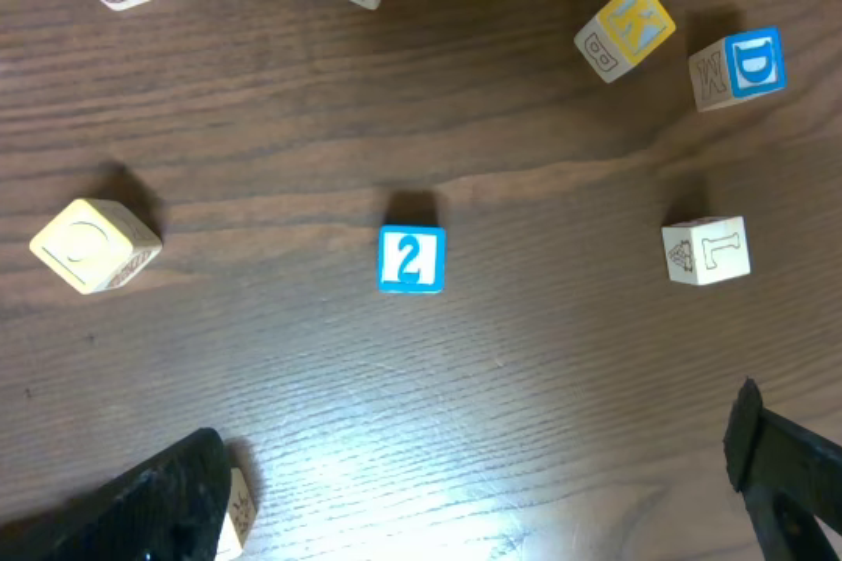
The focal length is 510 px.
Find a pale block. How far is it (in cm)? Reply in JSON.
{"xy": [95, 243], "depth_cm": 20.9}
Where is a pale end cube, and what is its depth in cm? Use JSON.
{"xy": [242, 513], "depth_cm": 24.8}
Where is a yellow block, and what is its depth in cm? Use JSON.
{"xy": [636, 28], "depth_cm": 23.6}
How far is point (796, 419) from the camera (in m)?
0.306
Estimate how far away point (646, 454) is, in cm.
29.2
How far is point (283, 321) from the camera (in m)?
0.254
